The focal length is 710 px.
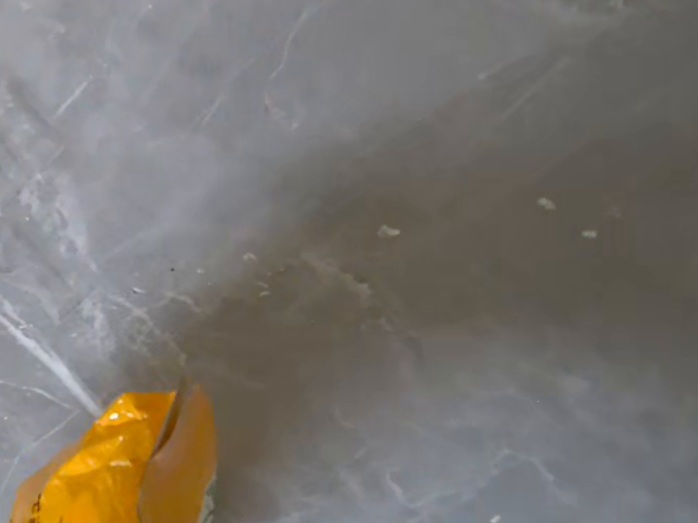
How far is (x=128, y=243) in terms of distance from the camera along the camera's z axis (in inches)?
7.50

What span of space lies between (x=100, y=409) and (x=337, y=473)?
69 millimetres

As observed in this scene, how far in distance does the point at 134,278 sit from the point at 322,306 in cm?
5.4

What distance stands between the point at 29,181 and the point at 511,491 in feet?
0.497

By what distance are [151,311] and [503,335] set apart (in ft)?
0.277

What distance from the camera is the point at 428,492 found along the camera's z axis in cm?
15.8

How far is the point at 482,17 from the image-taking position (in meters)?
0.167

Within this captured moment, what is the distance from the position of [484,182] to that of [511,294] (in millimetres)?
22

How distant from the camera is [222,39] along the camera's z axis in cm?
18.8

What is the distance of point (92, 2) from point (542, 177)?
0.129m

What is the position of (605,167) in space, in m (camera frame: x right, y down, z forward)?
(0.043, -0.015, 0.156)

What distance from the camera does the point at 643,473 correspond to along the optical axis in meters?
0.147

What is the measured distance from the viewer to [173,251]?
18.5 centimetres

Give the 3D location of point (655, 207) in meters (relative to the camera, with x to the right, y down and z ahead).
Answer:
(0.050, -0.008, 0.153)

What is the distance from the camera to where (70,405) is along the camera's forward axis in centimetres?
19.1

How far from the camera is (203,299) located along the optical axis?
0.181 metres

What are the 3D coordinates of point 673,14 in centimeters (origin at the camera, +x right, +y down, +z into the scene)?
(5.2, -3.9, 15.6)

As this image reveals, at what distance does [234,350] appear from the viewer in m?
0.176
